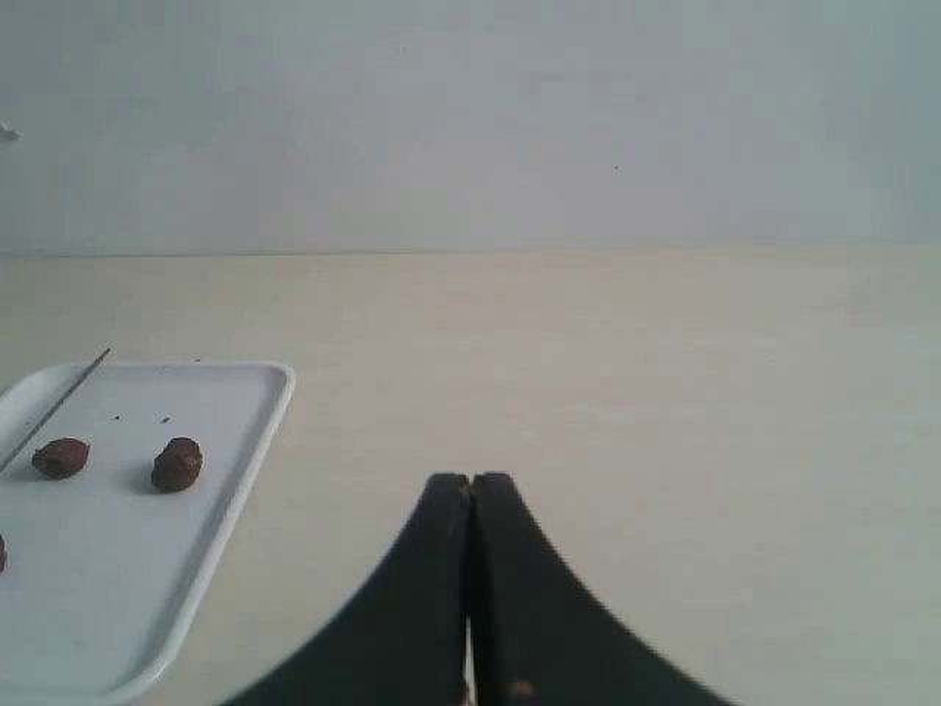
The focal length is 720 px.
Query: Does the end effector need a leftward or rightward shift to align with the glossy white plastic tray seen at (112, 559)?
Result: left
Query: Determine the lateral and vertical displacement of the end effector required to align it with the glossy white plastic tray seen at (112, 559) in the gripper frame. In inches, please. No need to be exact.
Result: 7 in left and 7 in down
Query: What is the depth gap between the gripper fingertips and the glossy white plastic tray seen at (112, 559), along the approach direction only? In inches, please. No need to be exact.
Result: 8 in
